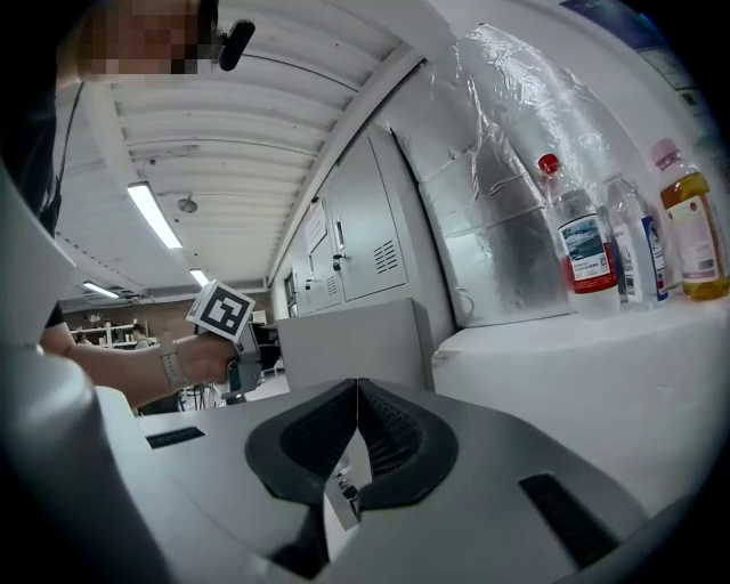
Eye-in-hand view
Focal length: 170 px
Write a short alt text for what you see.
A fisheye view past a gripper's closed jaws shows metal cabinets, drink bottles on a white ledge, and a person's arm in a workroom.
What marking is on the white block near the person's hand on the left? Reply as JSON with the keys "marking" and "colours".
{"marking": "square fiducial-style pattern", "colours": ["black", "white"]}
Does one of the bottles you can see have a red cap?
Yes, one does.
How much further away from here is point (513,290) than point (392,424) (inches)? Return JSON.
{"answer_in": 6.9}
